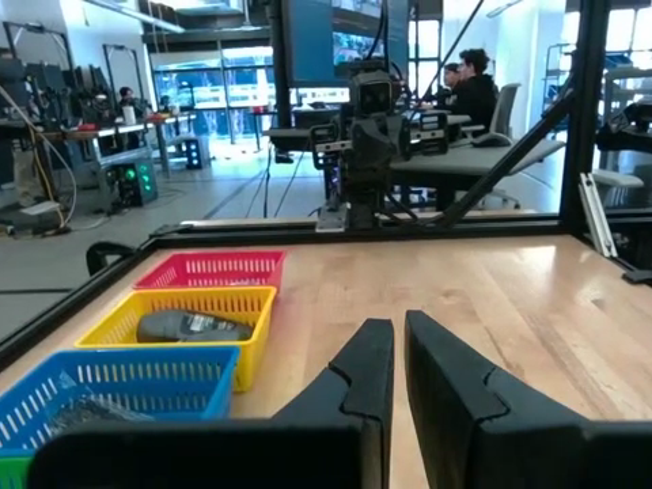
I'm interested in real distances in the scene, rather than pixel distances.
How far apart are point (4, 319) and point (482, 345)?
253.8cm

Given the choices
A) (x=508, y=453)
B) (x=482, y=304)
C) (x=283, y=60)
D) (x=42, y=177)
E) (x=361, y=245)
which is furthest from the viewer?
(x=42, y=177)

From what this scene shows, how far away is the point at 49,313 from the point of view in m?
0.54

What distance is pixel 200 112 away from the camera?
445.0cm

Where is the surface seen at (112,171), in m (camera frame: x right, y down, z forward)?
(-1.811, -0.617, 3.851)

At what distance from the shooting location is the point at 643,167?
158.4cm

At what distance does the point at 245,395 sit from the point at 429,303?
24.4 centimetres

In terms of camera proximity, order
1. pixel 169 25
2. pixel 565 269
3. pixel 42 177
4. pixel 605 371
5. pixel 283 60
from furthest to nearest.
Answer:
pixel 169 25 > pixel 42 177 > pixel 283 60 > pixel 565 269 > pixel 605 371

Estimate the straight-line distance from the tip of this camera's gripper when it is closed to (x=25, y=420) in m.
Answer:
0.33

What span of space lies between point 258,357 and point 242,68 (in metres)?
4.32

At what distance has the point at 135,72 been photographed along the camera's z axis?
14.776 feet

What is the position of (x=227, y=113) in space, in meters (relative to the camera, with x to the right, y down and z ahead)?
(-0.962, -1.290, 4.411)

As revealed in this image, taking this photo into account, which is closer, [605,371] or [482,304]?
[605,371]

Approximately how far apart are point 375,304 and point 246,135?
421.0cm

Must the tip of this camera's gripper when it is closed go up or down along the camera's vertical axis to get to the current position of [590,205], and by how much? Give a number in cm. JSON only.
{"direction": "up", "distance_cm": 8.3}

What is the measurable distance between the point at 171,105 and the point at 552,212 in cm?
432.7

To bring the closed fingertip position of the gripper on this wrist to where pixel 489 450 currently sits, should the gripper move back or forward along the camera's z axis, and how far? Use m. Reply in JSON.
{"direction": "back", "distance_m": 0.055}

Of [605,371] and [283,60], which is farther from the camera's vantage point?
[283,60]

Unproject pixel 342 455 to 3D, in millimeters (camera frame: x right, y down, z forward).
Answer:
(1, 17, 35)

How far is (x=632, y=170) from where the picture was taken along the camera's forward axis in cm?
161.9

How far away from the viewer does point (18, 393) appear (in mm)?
322

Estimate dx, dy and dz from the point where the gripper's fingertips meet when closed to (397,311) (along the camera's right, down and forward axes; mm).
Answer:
(66, 58, 398)

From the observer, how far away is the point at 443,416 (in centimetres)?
7.2

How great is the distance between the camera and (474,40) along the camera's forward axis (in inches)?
164.68

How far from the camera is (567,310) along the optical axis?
18.85 inches

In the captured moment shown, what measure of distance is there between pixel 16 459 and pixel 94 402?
103 mm

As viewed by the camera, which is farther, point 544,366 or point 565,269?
point 565,269
